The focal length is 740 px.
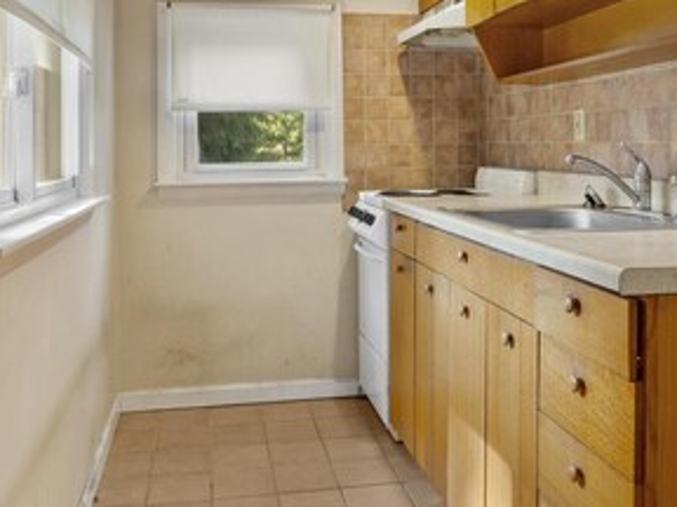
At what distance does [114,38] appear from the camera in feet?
10.9

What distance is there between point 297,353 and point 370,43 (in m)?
1.55

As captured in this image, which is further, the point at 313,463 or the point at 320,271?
the point at 320,271

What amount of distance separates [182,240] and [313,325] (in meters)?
0.75

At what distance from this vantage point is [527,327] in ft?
5.60

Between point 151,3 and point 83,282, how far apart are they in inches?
58.6

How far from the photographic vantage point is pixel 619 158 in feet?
7.98

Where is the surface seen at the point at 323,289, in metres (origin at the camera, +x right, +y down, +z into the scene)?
(-0.07, 0.17, 3.63)

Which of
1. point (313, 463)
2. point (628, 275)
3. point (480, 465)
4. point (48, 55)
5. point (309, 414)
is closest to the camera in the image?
point (628, 275)

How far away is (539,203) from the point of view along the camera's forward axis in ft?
8.72

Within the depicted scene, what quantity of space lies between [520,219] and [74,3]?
1.59m

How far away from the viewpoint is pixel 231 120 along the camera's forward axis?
3526 millimetres

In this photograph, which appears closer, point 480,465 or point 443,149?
point 480,465

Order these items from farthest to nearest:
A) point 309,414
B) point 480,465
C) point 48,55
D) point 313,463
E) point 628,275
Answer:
point 309,414
point 313,463
point 48,55
point 480,465
point 628,275

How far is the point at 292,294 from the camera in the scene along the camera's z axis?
3610 mm

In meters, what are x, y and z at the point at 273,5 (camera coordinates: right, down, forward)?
(-0.31, -1.18, 3.39)

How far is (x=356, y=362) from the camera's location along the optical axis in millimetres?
3702

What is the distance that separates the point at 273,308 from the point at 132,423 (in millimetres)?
805

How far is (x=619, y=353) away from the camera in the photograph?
51.1 inches

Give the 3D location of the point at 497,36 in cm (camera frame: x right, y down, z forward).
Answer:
(63, -87, 284)

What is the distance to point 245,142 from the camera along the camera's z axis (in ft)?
11.7

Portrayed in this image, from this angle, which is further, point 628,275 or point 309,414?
point 309,414

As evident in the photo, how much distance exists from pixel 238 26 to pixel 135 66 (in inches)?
20.3
